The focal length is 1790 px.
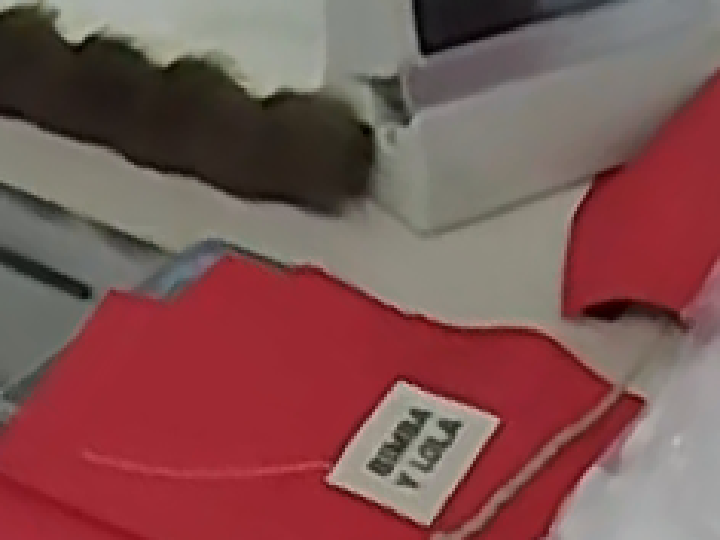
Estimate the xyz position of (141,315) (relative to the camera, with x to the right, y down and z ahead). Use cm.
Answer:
(-7.4, 1.5, 60.3)

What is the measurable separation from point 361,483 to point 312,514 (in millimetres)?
18

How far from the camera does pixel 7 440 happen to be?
53.8cm

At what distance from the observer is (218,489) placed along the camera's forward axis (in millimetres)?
531

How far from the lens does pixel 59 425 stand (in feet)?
1.807

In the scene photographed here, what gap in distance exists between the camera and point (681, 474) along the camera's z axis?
493 millimetres

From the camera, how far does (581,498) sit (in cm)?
49.1

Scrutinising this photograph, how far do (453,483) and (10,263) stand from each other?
0.675ft

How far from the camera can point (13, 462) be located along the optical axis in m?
0.533

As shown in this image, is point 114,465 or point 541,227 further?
point 541,227

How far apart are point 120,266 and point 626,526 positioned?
0.242 meters

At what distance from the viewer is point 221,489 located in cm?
53.1

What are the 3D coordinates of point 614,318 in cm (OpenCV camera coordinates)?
(8.8, 1.8, 64.5)

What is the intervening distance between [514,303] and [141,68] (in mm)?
177

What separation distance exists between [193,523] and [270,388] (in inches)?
2.46

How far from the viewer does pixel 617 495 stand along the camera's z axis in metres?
0.494

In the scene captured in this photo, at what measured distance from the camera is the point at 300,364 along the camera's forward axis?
574 millimetres

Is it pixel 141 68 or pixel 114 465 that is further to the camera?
pixel 141 68

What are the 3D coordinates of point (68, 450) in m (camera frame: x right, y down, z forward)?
(-0.089, 0.055, 0.543)

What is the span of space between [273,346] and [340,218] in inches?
4.33
